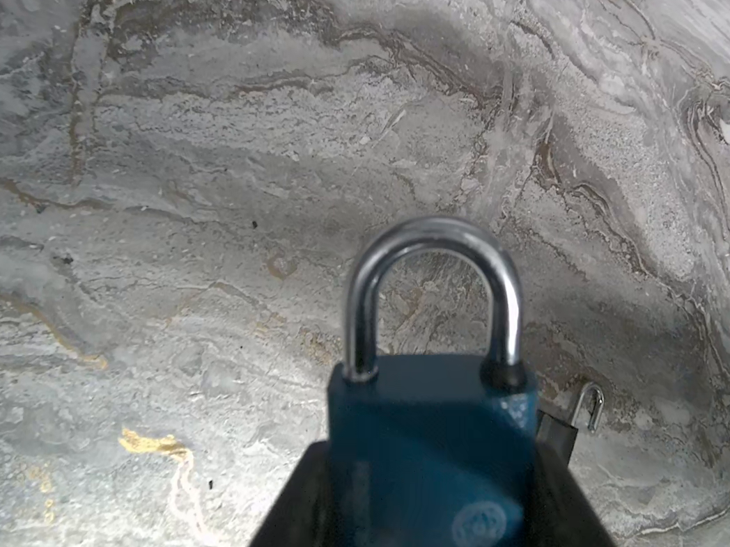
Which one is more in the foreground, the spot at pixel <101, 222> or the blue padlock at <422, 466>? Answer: The blue padlock at <422, 466>
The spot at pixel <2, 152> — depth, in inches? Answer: 8.6 inches
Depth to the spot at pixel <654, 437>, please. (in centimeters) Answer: 32.3 centimeters
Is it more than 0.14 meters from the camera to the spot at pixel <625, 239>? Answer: Yes
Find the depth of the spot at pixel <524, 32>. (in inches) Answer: 11.2 inches
